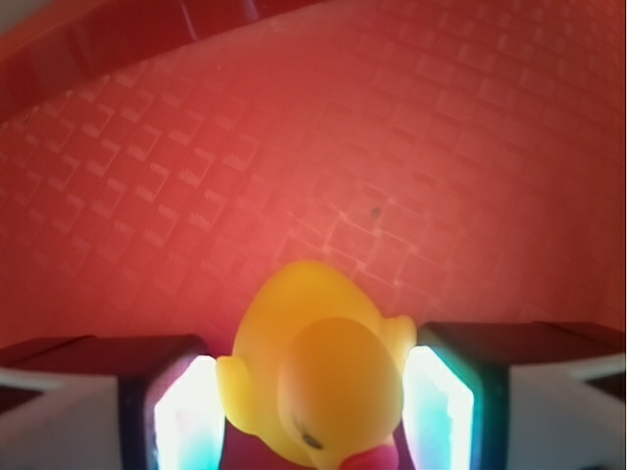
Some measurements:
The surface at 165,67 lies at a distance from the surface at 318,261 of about 67 mm.
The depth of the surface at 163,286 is 73 mm.
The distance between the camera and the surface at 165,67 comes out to 85 mm.
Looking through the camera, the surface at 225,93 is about 82 mm away.
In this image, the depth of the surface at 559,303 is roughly 65 mm.
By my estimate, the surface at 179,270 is 74 mm from the camera.
